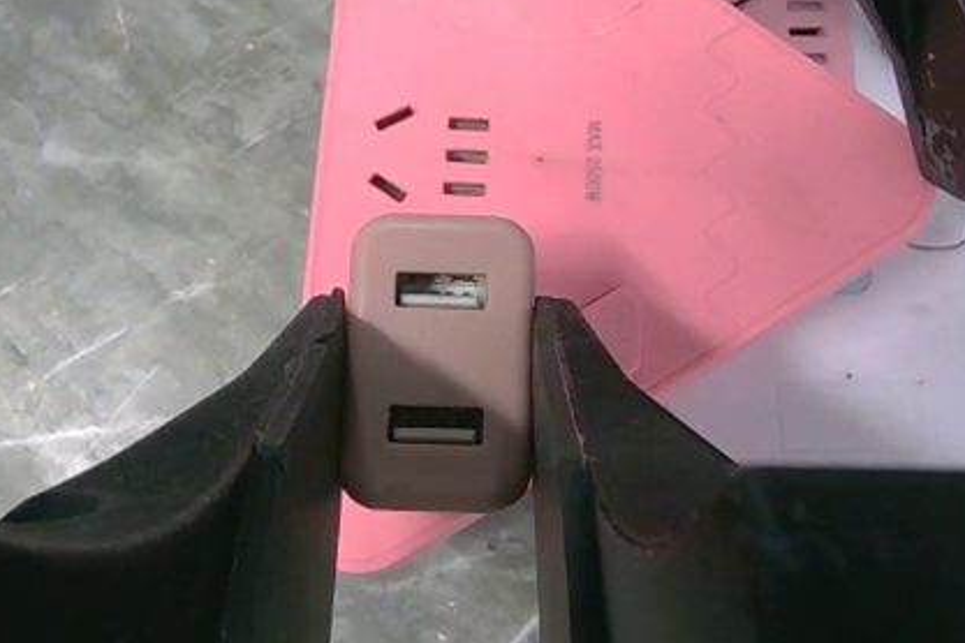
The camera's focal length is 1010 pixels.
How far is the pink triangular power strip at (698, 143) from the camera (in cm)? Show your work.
Physical size ~ 11.5 cm
Edges: (331, 39), (925, 208)
Apparent size = sqrt((925 - 331)**2 + (208 - 39)**2) = 618 px
Depth = focal length * physical size / apparent size = 1010 * 11.5 / 618 = 18.8 cm
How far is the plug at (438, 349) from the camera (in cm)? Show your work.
Physical size ~ 3.9 cm
Edges: (435, 509), (442, 218)
Apparent size = sqrt((442 - 435)**2 + (509 - 218)**2) = 291 px
Depth = focal length * physical size / apparent size = 1010 * 3.9 / 291 = 13.5 cm
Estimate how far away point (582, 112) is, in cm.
18.9
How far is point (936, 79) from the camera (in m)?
0.161
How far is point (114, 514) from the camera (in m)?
0.071
